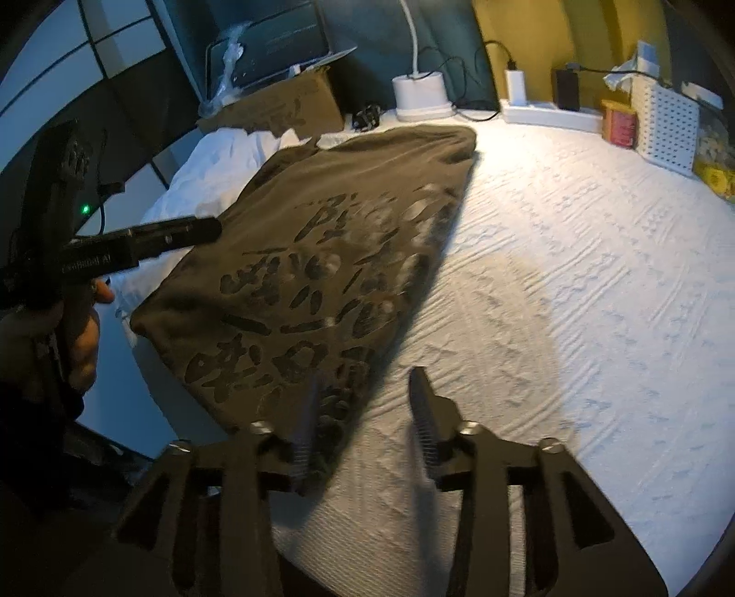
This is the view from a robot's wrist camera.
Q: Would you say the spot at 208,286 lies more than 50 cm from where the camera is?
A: No.
